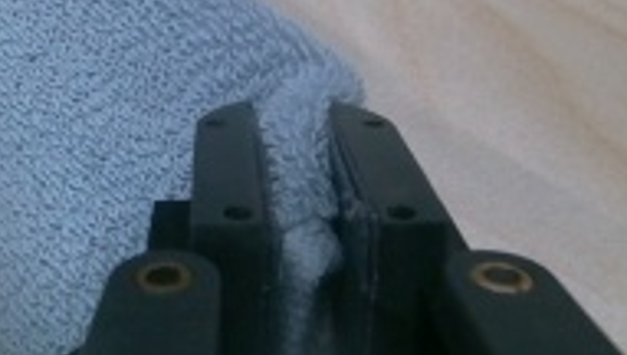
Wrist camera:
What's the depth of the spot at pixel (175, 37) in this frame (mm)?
approx. 130 millimetres
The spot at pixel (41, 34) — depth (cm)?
approx. 13.7 centimetres
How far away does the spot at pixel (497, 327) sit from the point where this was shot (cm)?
approx. 6.6 centimetres
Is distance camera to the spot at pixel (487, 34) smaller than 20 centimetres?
yes
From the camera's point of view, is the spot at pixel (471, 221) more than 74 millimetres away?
yes
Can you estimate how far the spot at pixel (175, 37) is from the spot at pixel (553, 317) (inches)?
approx. 3.4 inches
